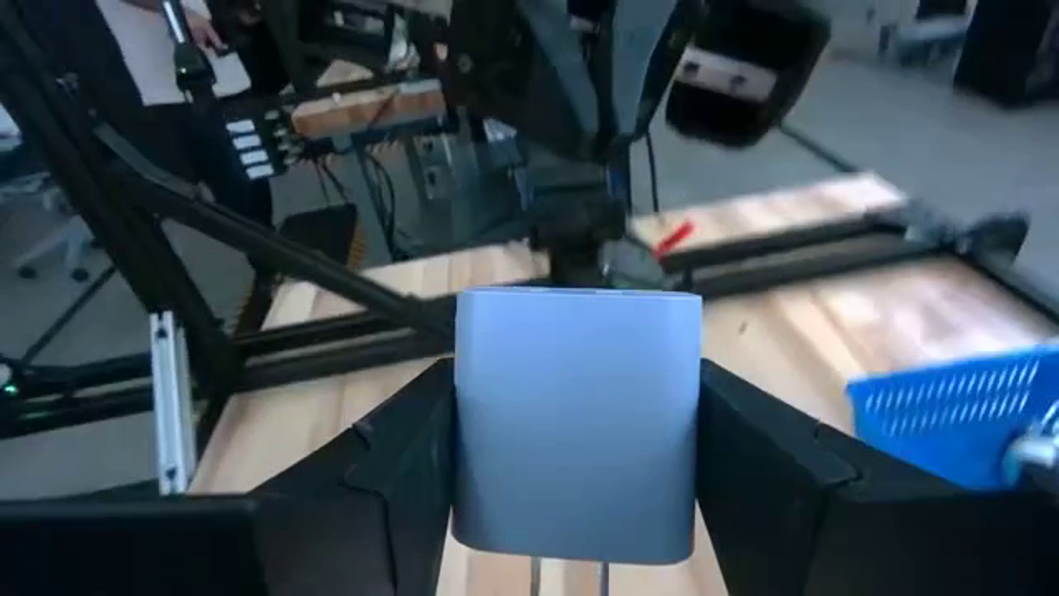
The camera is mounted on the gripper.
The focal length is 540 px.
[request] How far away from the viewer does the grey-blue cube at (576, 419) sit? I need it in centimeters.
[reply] 8.9
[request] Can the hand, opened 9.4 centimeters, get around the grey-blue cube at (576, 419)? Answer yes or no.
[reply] yes
